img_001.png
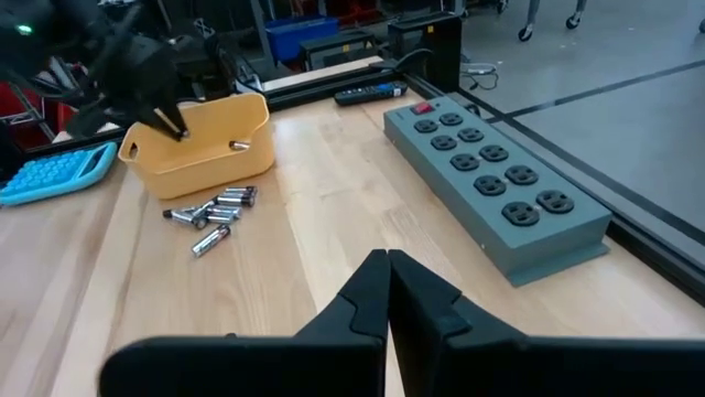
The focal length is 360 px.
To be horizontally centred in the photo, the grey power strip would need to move left.
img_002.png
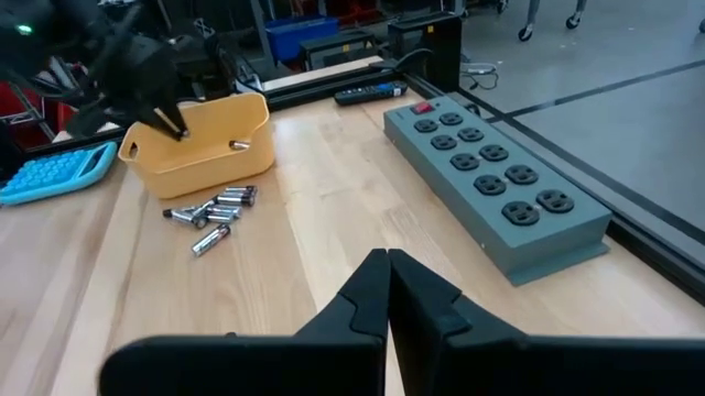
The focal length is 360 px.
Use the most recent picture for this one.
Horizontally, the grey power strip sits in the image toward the right.
